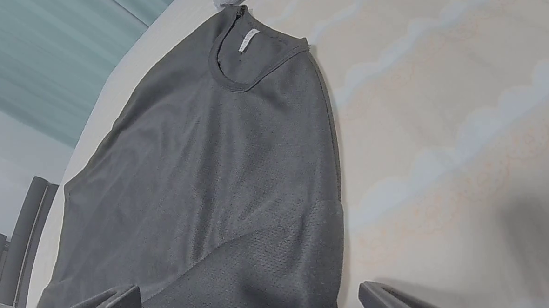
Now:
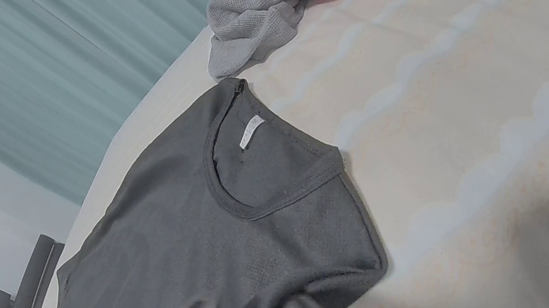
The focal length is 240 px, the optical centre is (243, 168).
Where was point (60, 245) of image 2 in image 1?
[54, 185]
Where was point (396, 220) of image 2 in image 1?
[340, 75]
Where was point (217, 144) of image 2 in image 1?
[220, 52]
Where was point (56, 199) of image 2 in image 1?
[50, 141]
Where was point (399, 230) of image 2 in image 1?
[341, 80]
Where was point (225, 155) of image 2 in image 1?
[227, 58]
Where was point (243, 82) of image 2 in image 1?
[244, 7]
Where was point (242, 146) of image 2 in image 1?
[240, 50]
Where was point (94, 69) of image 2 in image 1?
[92, 9]
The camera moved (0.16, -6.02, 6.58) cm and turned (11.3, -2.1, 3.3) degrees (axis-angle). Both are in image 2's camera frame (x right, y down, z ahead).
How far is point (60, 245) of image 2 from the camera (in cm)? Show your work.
In image 1: (54, 185)
Lens distortion: too large to triangulate
Estimated depth: about 183.4 cm
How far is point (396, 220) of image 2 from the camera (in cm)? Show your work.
In image 1: (340, 75)
Lens distortion: too large to triangulate
Estimated depth: about 9.5 cm
